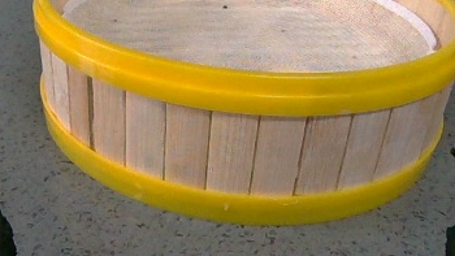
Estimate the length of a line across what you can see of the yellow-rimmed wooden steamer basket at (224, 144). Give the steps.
Real size ≈ 17.5 cm
Opposite edges: (43, 63), (445, 99)
Apparent size = √((445 - 43)² + (99 - 63)²) = 404 px
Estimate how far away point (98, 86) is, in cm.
20.5
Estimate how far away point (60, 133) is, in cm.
24.1
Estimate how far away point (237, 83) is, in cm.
18.2
